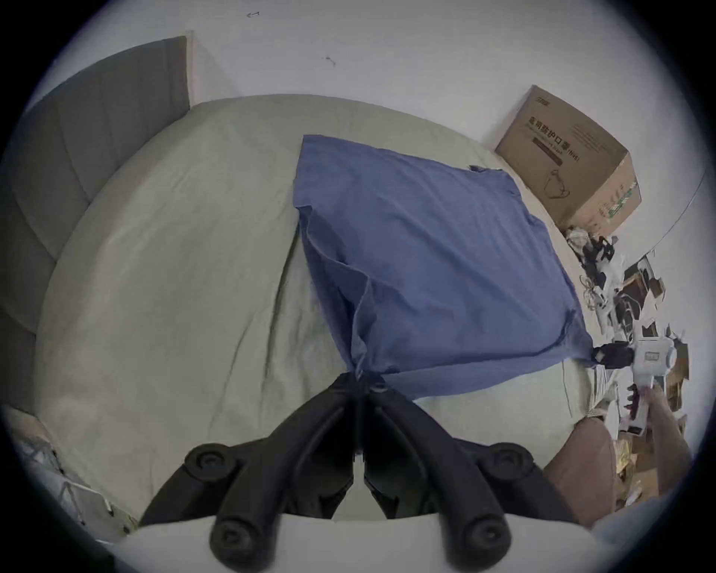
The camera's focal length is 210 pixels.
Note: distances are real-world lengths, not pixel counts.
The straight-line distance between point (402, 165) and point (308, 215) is 9.6 inches.
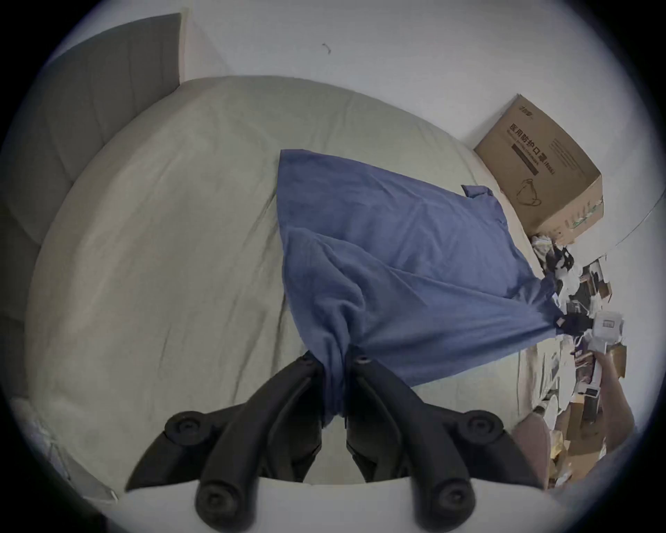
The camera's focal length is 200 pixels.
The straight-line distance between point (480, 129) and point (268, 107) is 42.4 inches.
